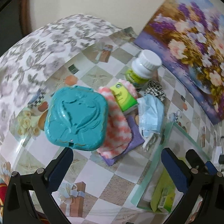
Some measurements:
Does the purple cloth seen at (134, 139) sit beyond the 50cm mark from the camera?
Answer:
No.
Length of the straight line joining the purple cloth seen at (134, 139) and the teal box seen at (76, 118), in cm? Just the number.
Answer:
12.5
Find the distance between the spot at pixel (189, 132) and the spot at pixel (169, 153). Use cm. Just the number.
Answer:
30.0
